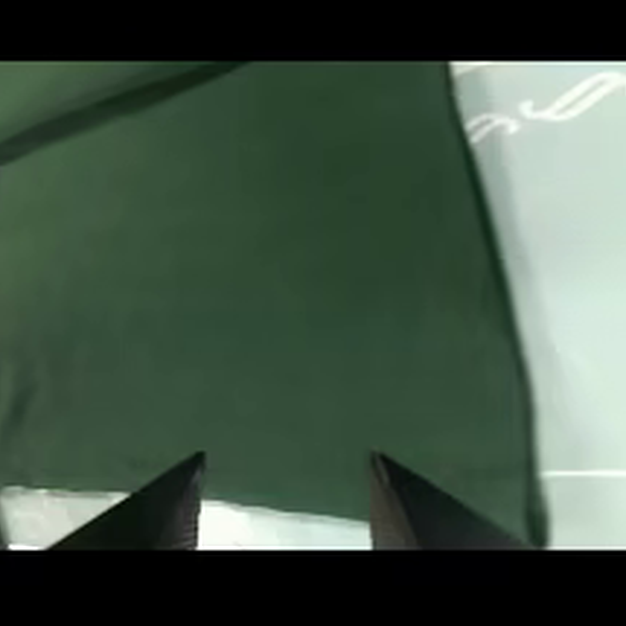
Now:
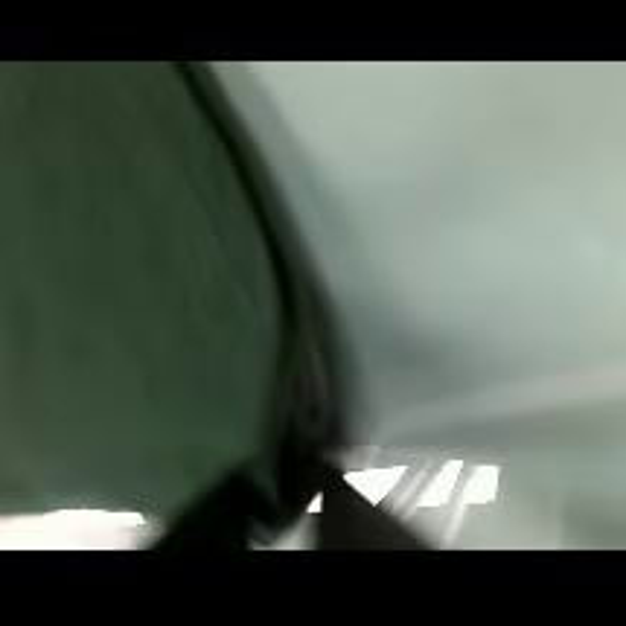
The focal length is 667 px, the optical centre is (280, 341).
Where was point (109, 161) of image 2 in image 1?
[389, 241]
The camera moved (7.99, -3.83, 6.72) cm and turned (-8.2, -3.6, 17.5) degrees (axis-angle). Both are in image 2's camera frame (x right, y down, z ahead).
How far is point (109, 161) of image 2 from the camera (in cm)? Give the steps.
In image 1: (389, 241)
Lens distortion: small
Without the rotation = (389, 241) rotated by (8.2, 3.6, -17.5) degrees = (385, 104)
Disparity in x = 385 - 109 = 276 px
Pixels from centre = 385 - 280 = 105 px
Depth = (focal length * move right - pixels from centre * move ahead) / disparity = (667 * 7.99 - 105 * 6.72) / 276 = (5329.33 - 705.6) / 276 = 4623.73 / 276 = 16.8 cm
